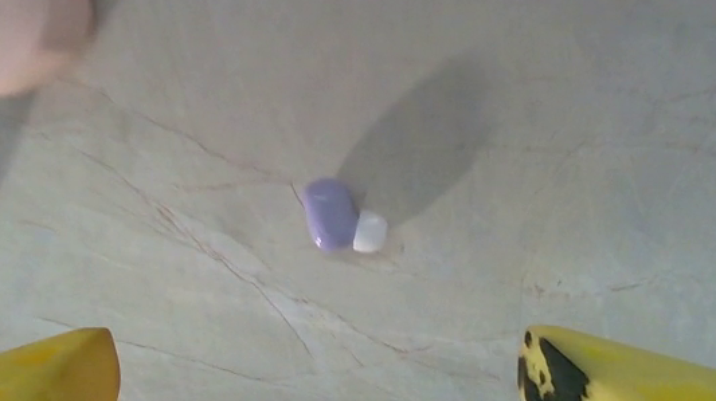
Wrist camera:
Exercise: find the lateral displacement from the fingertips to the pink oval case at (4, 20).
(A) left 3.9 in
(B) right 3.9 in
A
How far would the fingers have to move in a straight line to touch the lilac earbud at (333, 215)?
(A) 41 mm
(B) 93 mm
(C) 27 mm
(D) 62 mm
D
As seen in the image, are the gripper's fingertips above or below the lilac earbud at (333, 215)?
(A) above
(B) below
B
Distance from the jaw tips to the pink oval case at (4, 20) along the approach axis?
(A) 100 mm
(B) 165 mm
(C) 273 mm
A
